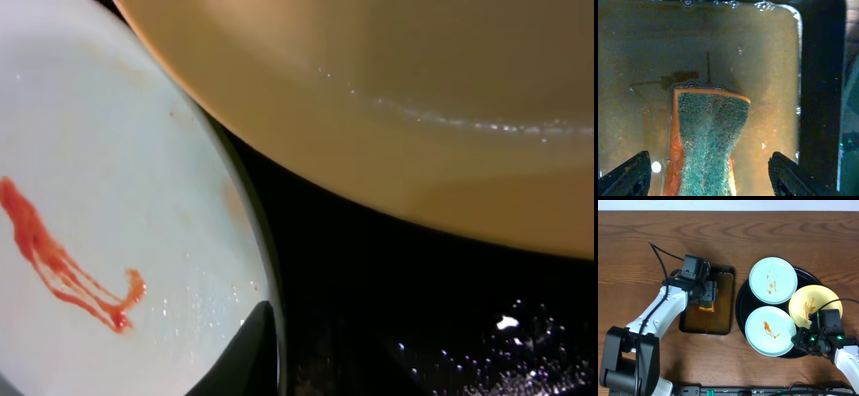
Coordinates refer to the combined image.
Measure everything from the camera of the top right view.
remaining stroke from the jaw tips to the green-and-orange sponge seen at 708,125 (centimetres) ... 2.7
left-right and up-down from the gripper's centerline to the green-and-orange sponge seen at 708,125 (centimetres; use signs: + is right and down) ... +0.0, -0.4
